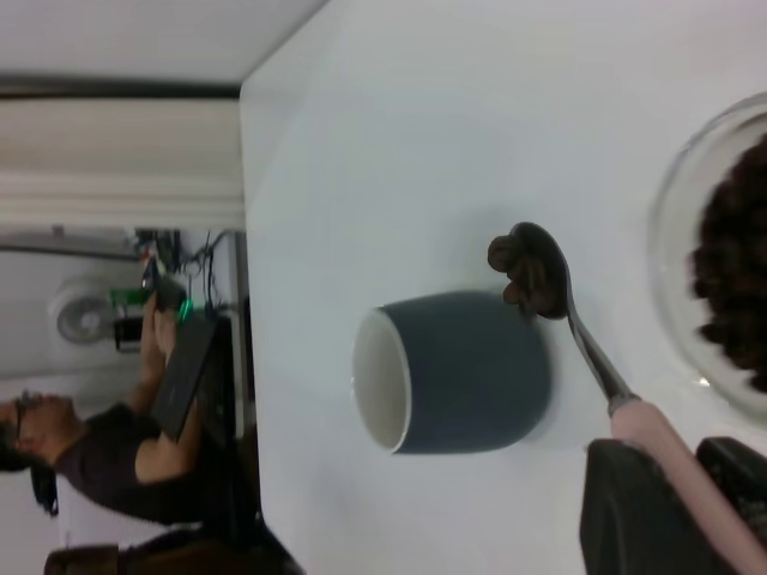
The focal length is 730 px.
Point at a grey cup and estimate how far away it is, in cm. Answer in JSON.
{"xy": [451, 370], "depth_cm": 36.0}
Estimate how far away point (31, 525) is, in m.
2.607
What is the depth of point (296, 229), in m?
0.767
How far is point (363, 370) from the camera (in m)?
0.413
